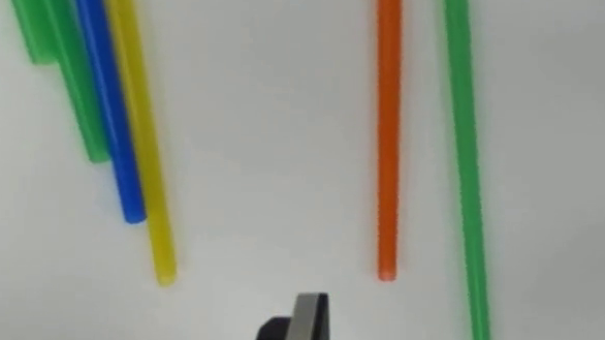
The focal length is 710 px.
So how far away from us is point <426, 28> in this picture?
The camera is 0.241 m from point <426, 28>.

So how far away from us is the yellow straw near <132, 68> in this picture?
The camera is 0.243 m from the yellow straw near <132, 68>.

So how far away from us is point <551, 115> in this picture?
The camera is 0.258 m from point <551, 115>.

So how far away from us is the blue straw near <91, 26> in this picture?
The camera is 0.235 m from the blue straw near <91, 26>.

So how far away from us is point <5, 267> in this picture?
The camera is 0.285 m from point <5, 267>.

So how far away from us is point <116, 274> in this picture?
The camera is 0.288 m from point <116, 274>.

